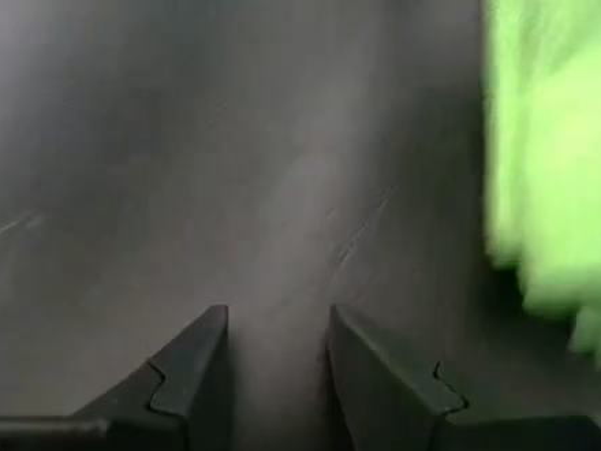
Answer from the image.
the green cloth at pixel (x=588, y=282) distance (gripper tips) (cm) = 7
